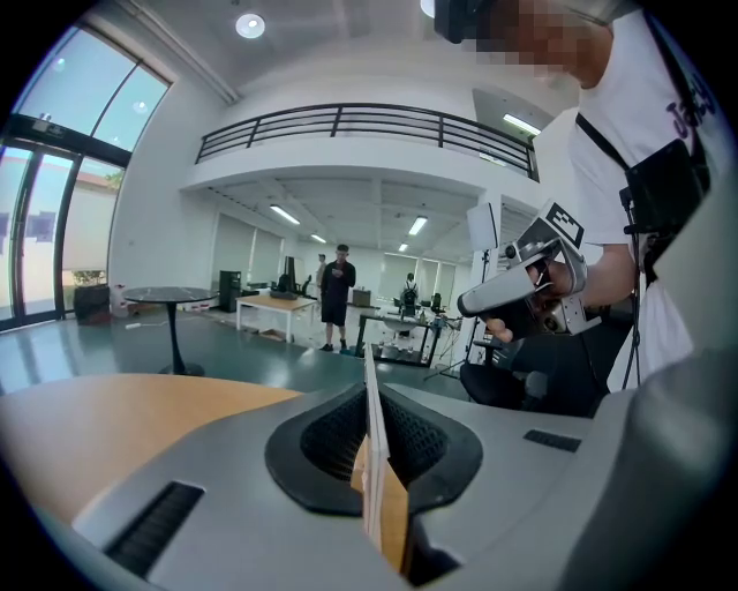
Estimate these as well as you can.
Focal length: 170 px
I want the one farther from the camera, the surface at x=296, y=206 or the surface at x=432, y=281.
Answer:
the surface at x=432, y=281
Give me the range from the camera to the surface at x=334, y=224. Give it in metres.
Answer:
4.89 m
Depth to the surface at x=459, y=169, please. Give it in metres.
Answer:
1.64 m
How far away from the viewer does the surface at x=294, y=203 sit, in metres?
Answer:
3.43 m
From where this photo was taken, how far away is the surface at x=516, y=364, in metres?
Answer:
1.18 m
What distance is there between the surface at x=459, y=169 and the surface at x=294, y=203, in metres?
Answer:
3.31 m
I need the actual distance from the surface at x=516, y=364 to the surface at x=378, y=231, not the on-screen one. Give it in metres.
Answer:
4.41 m
